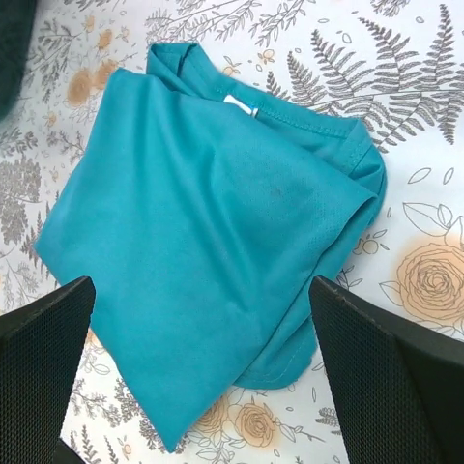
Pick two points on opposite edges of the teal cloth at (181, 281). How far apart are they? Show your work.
Real size ≈ 22.5 cm
Endpoints: (131, 392), (267, 94)
Apparent size = √((267 - 131)² + (392 - 94)²) = 328 px
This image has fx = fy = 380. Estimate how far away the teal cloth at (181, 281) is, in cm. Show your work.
Depth = focal length × real size / apparent size = 380 × 22.5 / 328 = 26.1 cm
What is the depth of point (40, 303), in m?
0.114
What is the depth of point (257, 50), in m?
0.271
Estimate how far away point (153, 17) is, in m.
0.337
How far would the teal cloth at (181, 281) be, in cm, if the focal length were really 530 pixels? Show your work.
Depth = focal length × real size / apparent size = 530 × 22.5 / 328 = 36.4 cm
